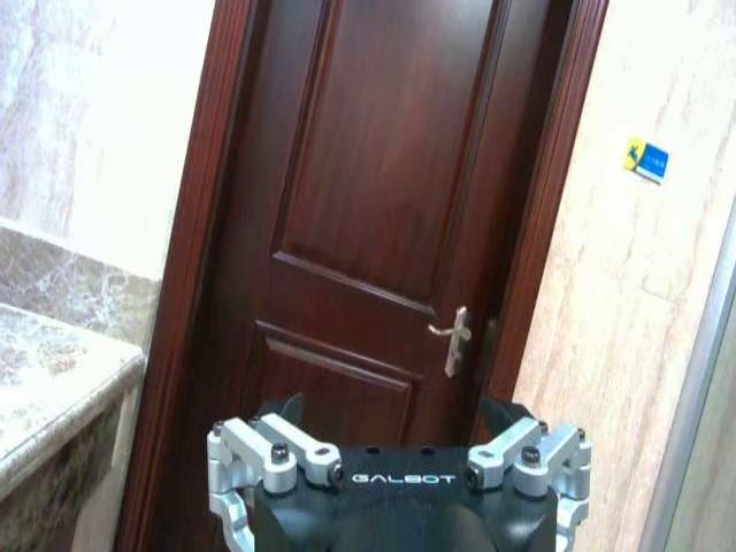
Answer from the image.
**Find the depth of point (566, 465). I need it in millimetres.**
~147 mm

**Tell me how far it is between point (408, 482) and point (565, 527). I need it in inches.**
~2.5 in

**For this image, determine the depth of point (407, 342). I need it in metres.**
~0.943 m

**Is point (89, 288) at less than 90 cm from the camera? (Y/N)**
Y

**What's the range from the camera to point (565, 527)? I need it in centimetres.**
~13.9 cm

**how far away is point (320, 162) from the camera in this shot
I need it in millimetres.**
~886 mm

